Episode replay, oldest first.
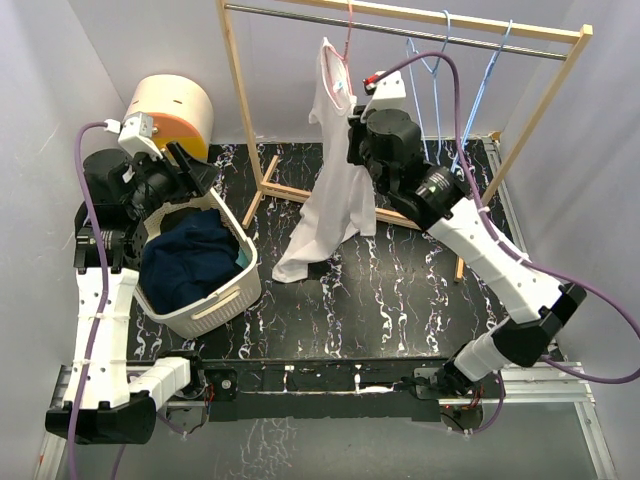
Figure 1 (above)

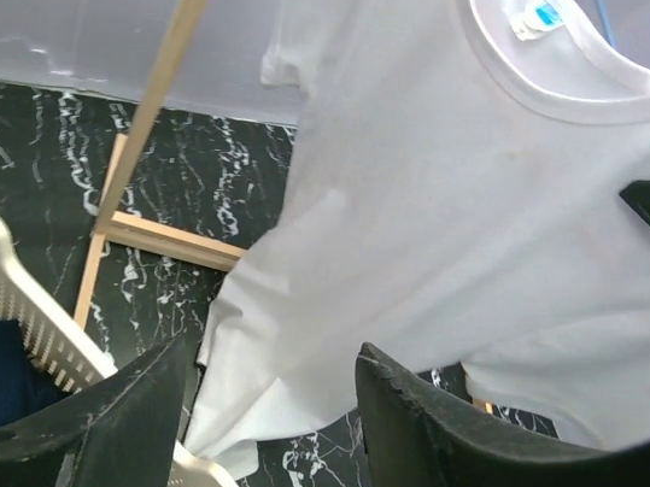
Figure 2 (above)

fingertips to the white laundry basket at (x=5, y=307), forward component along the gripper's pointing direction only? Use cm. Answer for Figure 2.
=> 14.1 cm
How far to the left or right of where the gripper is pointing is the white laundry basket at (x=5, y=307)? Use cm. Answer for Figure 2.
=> left by 20.9 cm
